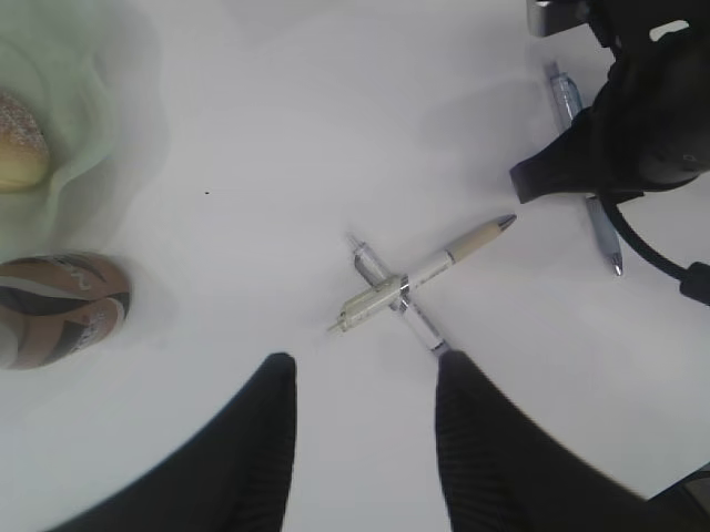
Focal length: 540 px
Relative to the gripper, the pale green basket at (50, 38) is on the left.
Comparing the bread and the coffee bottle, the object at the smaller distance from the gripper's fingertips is the coffee bottle.
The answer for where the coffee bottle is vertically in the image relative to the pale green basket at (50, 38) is down.
